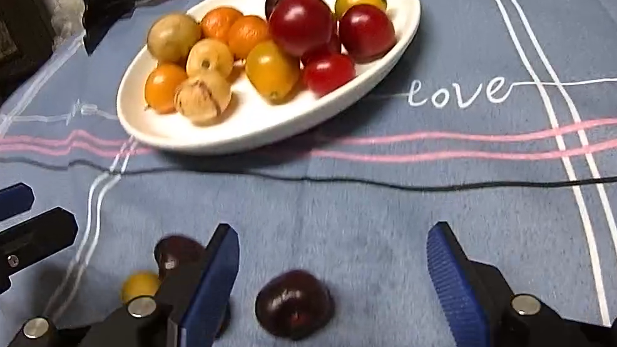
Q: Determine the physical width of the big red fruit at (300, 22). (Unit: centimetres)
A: Roughly 3.9 centimetres.
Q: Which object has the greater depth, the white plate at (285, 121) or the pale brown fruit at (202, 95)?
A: The pale brown fruit, by depth.
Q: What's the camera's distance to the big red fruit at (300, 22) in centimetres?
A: The big red fruit at (300, 22) sits about 22.2 centimetres away.
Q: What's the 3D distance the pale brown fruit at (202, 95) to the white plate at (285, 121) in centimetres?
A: Around 7.9 centimetres, point to point.
